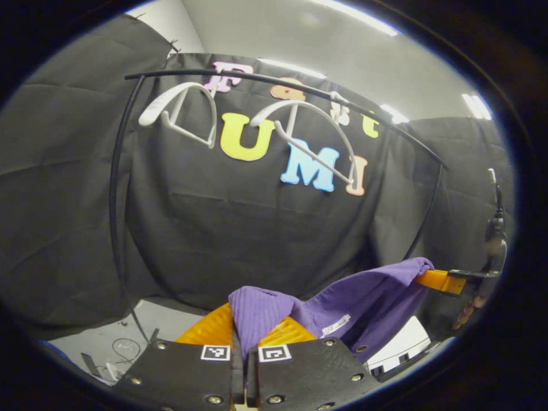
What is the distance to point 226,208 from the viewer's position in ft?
3.27

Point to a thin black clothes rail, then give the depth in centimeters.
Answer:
[285,83], 30.0 centimeters

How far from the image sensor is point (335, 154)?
107.3 cm

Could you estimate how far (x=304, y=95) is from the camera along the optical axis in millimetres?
1028

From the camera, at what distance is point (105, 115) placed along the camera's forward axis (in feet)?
1.59

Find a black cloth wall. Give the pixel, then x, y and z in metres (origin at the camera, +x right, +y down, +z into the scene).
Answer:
(239, 228), at (-0.196, 0.152, 1.027)

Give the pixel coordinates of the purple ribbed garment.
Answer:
[353,302]

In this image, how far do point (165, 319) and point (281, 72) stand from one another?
2160mm

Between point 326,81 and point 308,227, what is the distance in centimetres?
123.5

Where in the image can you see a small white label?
[336,325]

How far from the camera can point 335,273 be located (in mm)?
1248

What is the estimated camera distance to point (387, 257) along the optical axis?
3.484ft

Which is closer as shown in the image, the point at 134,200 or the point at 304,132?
the point at 134,200

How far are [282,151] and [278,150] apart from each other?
2.4cm

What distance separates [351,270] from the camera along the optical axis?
49.80 inches

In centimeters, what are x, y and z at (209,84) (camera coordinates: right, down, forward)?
(-36.4, -89.1, 87.2)

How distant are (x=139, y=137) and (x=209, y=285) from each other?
1.15 metres

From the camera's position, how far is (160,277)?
0.99 metres

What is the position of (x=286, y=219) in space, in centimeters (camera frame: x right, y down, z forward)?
(7.4, 9.3, 107.3)

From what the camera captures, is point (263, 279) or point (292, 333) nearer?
point (292, 333)

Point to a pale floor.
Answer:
(114, 342)
